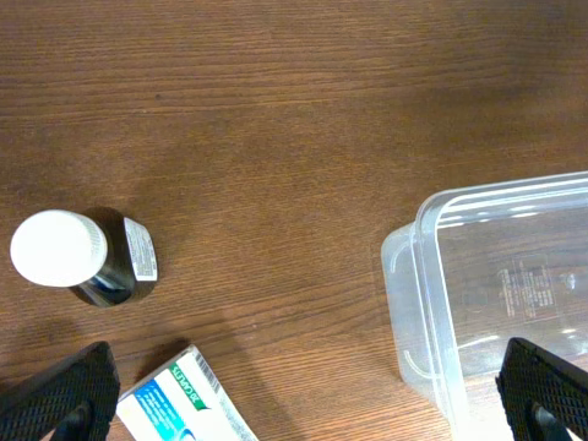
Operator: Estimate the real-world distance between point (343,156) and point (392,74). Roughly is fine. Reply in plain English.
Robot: It comes to 80 mm.
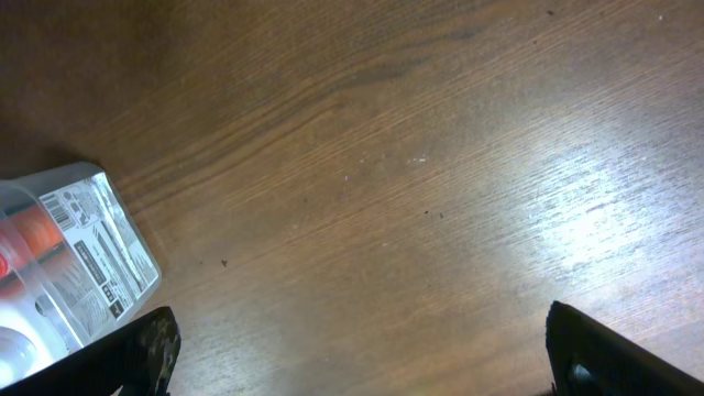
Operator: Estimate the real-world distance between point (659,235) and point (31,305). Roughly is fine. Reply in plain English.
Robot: It comes to 417 mm.
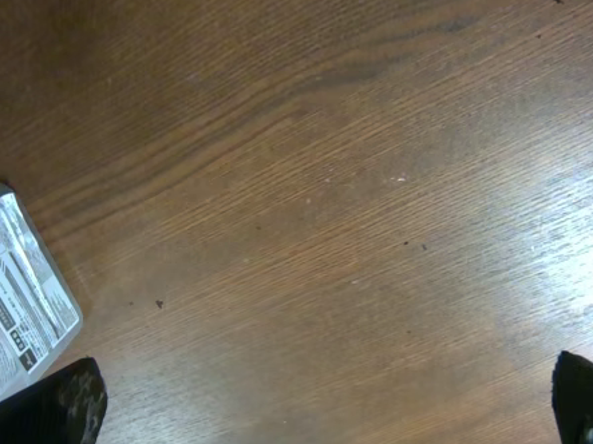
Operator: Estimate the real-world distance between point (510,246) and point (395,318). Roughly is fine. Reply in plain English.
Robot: It comes to 85 mm.
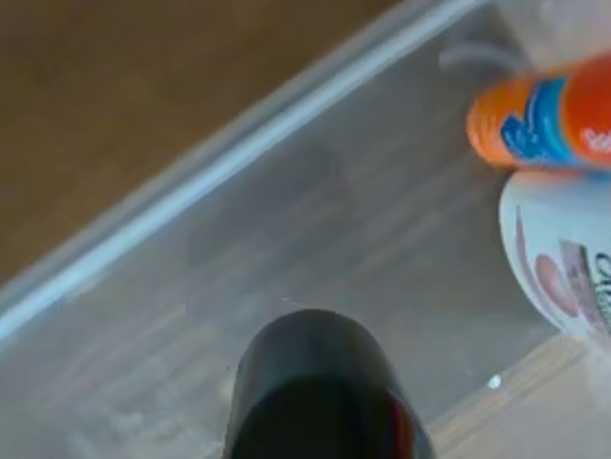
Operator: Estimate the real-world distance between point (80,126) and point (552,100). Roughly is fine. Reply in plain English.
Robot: It comes to 146 mm.
